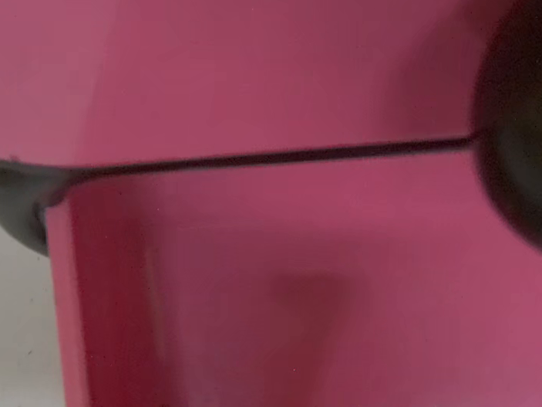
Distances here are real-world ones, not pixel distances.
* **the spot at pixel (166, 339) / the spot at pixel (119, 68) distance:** 3.2 inches
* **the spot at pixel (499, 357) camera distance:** 4.8 inches
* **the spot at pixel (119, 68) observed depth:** 2.5 inches
